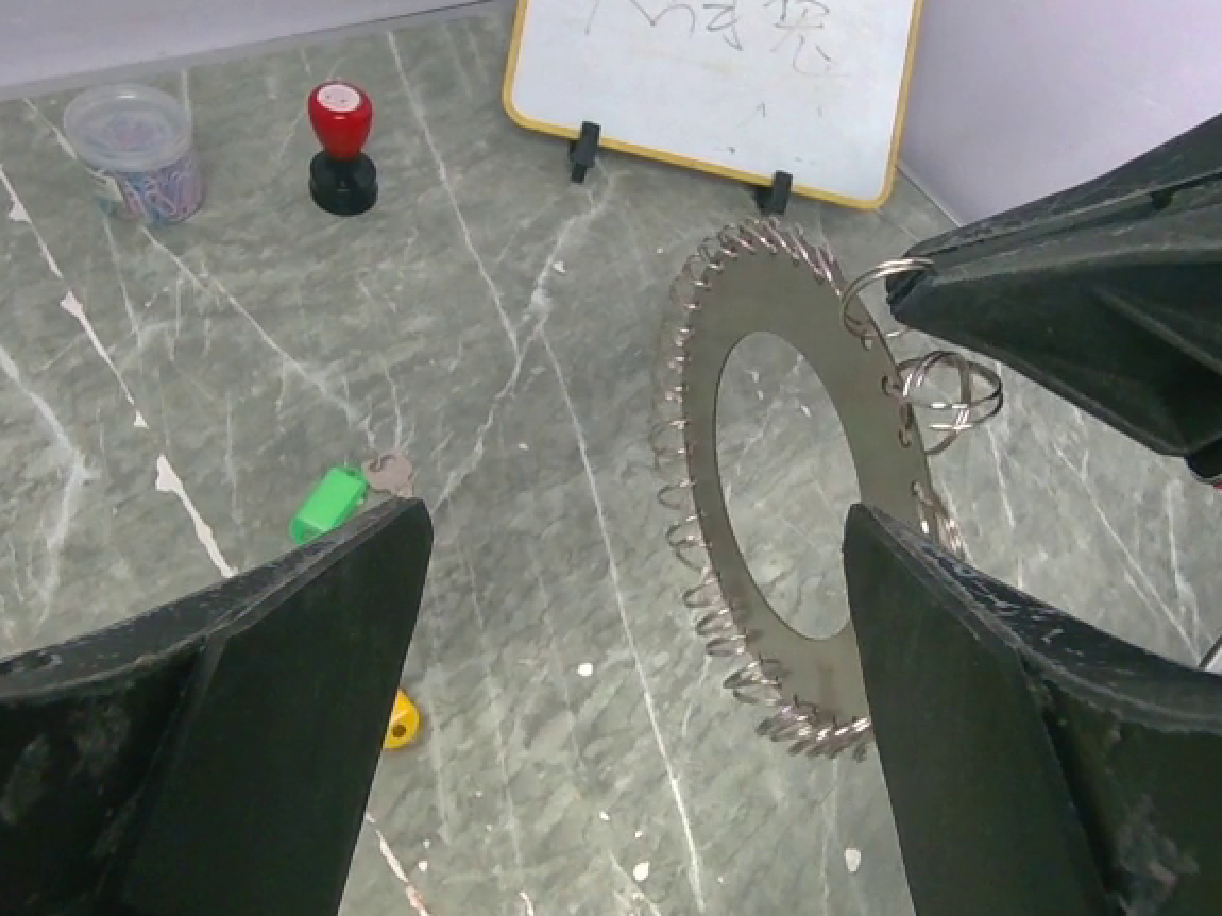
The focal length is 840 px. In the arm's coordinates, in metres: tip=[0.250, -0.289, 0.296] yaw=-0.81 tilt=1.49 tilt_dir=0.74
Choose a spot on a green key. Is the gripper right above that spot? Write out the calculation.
Green key: pixel (341, 489)
Going straight down, the gripper lands at: (495, 813)
Error right in the picture ~ -0.099 m
Error up in the picture ~ 0.145 m
Picture right, in the arm's axes = (cos(yaw), sin(yaw)) = (cos(-0.81), sin(-0.81)) = (0.689, -0.724)
Picture up, in the arm's axes = (-sin(yaw), cos(yaw)) = (0.724, 0.689)
Move = error right * picture right + error up * picture up = -0.099 * (0.689, -0.724) + 0.145 * (0.724, 0.689) = (0.037, 0.172) m
Target = tip + move = (0.250, -0.289) + (0.037, 0.172) = (0.287, -0.117) m
Distance to move = sqrt(0.037**2 + 0.172**2) = 0.176 m
Lined up (within 0.02 m)? 0.176 >= 0.02, so no
